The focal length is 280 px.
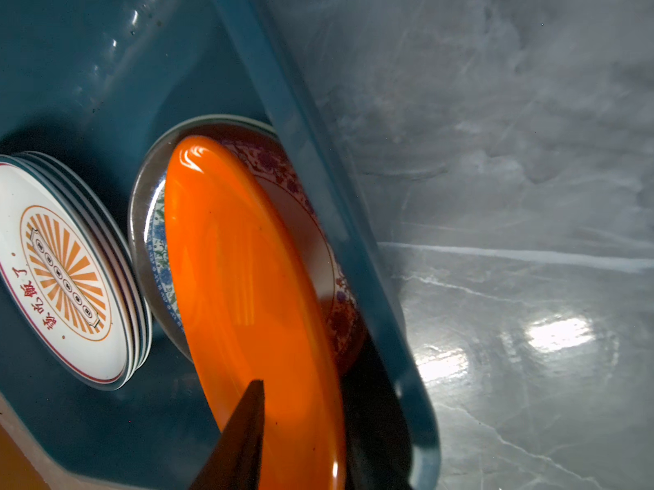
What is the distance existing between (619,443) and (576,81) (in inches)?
5.98

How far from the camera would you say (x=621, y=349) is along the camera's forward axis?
0.426ft

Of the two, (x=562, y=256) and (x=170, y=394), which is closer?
(x=562, y=256)

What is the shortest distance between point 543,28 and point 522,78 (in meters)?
0.014

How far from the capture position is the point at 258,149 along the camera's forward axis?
12.6cm

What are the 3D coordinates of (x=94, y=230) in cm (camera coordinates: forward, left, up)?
(15.3, 14.2, 0.8)

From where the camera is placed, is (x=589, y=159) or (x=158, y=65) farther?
(x=158, y=65)

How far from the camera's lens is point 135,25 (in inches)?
5.11

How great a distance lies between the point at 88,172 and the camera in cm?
18.0

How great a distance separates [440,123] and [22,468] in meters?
1.002

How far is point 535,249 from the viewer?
12.6 centimetres

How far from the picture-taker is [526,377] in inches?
5.76

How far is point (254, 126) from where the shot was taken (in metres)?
0.120

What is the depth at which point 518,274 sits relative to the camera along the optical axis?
0.429 feet

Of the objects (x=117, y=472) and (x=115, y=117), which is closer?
(x=115, y=117)

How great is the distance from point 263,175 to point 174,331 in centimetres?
12.2

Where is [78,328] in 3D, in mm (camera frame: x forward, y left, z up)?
(224, 221, -70)
